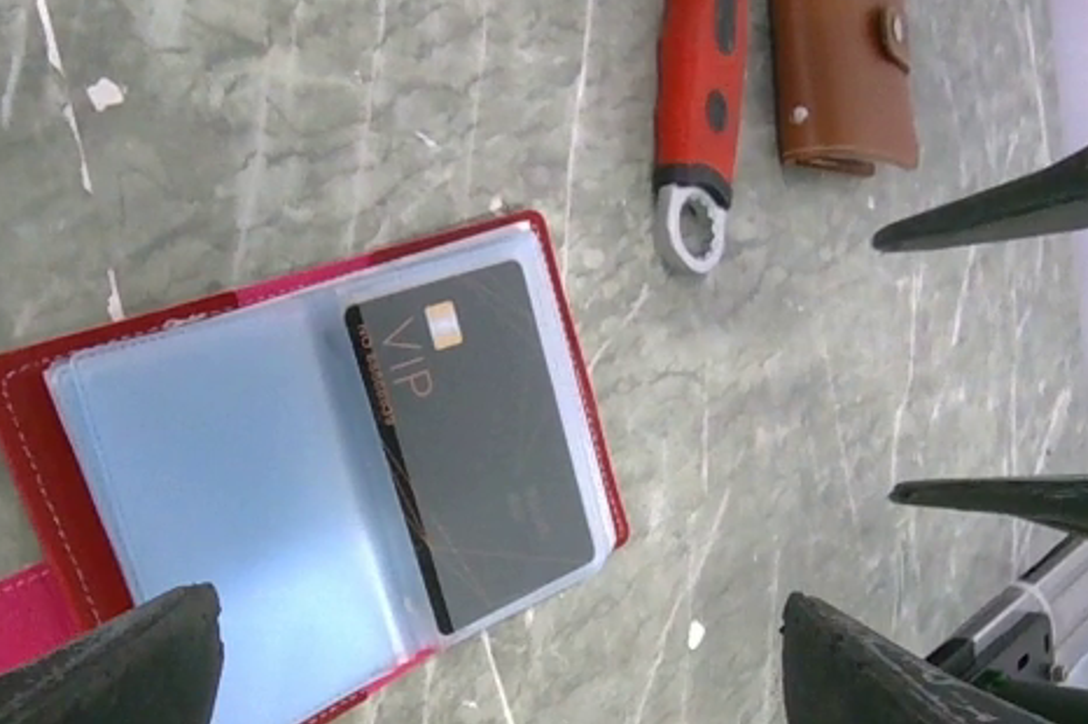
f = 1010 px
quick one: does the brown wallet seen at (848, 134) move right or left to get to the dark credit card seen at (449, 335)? Left.
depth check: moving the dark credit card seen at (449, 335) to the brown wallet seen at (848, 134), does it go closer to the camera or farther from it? Farther.
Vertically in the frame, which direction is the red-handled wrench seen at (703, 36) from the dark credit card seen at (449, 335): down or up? Up.
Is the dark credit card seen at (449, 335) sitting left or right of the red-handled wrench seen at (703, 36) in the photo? Left.
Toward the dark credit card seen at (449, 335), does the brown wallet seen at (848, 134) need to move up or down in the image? Down.
